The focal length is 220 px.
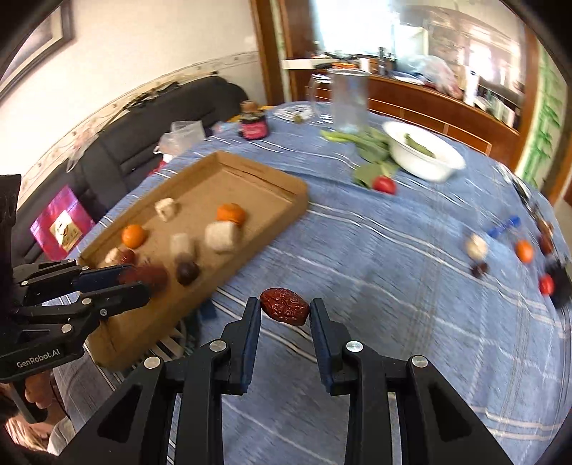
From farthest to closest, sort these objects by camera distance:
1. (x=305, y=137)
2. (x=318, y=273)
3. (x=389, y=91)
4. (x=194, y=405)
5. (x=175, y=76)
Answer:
(x=175, y=76)
(x=389, y=91)
(x=305, y=137)
(x=318, y=273)
(x=194, y=405)

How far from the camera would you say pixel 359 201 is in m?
0.28

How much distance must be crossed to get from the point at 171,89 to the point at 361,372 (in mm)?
1450

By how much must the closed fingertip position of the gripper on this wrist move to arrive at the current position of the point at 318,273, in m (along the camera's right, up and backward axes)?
(0.035, 0.010, -0.086)

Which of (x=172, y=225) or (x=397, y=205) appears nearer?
(x=397, y=205)

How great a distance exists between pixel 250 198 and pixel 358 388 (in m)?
0.28

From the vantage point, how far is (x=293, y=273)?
219 mm

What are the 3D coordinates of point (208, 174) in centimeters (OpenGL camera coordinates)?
(-12.9, 12.7, -35.5)

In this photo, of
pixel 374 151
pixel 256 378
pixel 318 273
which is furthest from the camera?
pixel 374 151

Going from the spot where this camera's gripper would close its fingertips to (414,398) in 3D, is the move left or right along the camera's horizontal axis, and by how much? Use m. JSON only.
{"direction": "right", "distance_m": 0.042}

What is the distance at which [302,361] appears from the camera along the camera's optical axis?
0.16m

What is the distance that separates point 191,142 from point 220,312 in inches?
30.76

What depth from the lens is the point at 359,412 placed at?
0.05m

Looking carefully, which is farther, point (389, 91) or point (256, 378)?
point (389, 91)

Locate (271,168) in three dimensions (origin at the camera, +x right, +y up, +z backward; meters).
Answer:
(-0.014, 0.102, -0.272)

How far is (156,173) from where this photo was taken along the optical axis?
0.39m

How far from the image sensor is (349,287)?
201mm

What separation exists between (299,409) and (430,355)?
12.3cm

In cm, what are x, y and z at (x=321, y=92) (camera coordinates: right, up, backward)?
(20.6, 81.2, -93.5)

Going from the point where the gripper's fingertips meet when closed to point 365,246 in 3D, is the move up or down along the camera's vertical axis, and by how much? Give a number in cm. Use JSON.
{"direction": "up", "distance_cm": 3.7}

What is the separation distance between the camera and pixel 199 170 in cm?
33.9

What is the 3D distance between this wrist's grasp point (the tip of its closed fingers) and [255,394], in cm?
8.8

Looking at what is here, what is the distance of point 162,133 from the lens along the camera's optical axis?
91.9 cm

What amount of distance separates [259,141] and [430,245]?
0.37 meters

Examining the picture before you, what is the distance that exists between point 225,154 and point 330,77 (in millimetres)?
250

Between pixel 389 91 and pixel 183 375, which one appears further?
pixel 389 91

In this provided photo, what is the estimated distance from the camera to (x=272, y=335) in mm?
181
